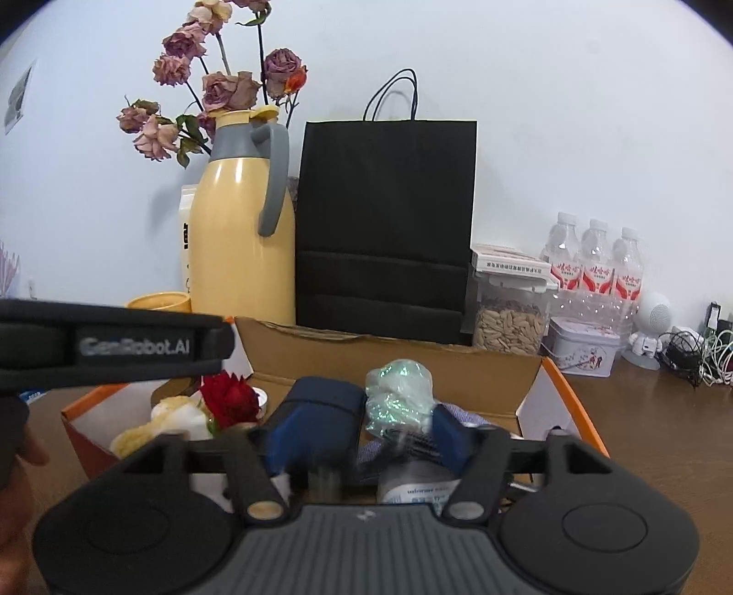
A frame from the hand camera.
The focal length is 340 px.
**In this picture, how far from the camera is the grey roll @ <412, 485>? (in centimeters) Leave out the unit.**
17.1

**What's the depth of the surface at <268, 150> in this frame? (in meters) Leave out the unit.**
0.348

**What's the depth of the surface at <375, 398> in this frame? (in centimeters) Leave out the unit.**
26.4

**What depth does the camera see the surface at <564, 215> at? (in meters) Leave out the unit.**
0.453

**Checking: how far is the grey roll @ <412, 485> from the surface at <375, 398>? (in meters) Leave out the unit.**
0.100

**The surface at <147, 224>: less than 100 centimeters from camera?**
yes

